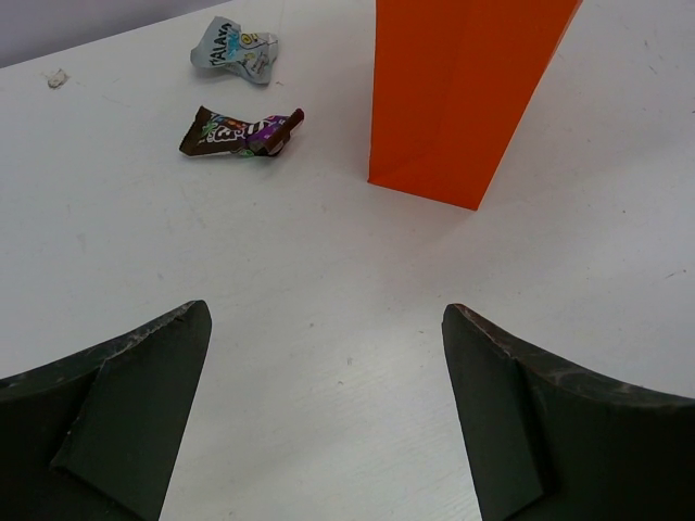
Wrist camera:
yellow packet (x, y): Not in frame
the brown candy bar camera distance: 16.5 inches
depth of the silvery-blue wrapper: 19.3 inches
